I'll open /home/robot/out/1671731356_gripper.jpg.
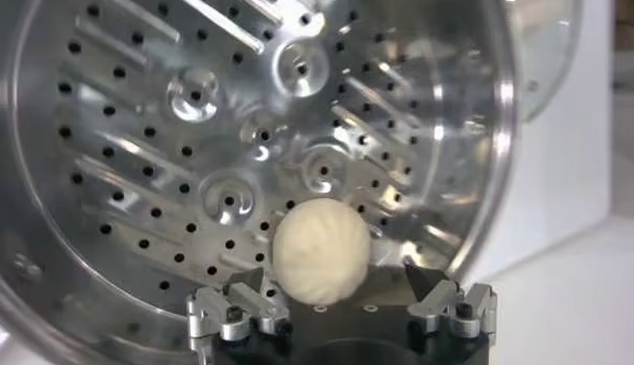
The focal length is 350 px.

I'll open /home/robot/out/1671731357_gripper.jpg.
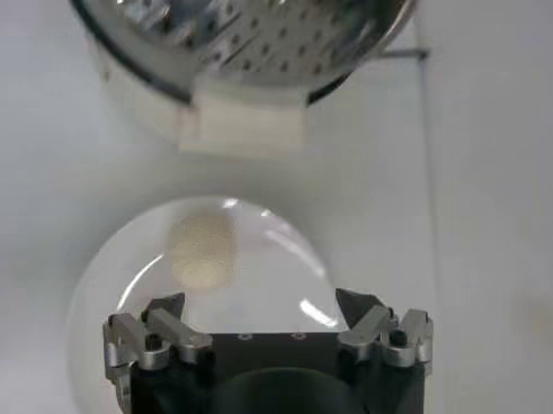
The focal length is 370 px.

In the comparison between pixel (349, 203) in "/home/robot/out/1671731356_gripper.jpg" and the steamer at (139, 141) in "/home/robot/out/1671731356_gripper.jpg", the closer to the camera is the steamer at (139, 141) in "/home/robot/out/1671731356_gripper.jpg".
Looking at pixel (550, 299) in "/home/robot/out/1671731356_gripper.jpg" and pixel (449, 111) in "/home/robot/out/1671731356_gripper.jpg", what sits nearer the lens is pixel (449, 111) in "/home/robot/out/1671731356_gripper.jpg".
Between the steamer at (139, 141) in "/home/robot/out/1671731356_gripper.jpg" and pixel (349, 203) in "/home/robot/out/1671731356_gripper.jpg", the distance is 15.0 centimetres.
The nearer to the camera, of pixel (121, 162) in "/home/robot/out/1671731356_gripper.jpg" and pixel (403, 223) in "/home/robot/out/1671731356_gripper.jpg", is pixel (121, 162) in "/home/robot/out/1671731356_gripper.jpg".
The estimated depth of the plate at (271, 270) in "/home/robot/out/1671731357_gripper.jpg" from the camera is 45.9 centimetres.
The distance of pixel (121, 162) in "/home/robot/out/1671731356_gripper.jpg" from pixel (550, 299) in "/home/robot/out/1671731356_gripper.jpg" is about 53.5 centimetres.
